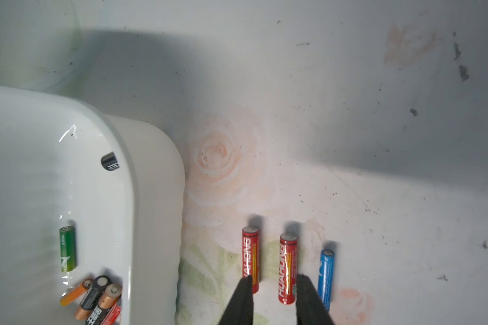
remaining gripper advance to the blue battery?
0.046 metres

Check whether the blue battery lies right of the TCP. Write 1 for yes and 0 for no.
1

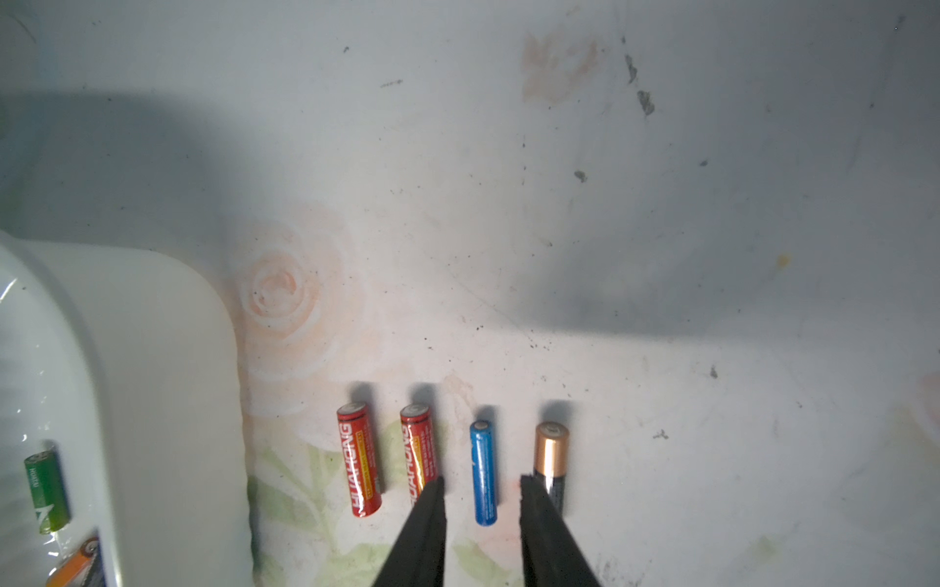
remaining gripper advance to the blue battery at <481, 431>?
0.043 metres

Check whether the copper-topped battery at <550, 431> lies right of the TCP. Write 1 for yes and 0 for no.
1

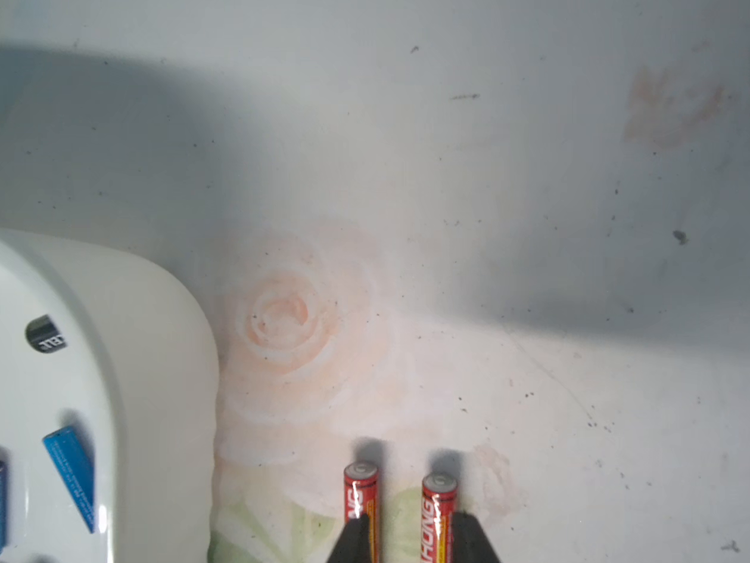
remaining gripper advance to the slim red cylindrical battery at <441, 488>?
0.040 metres

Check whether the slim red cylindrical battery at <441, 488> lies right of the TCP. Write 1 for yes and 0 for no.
1

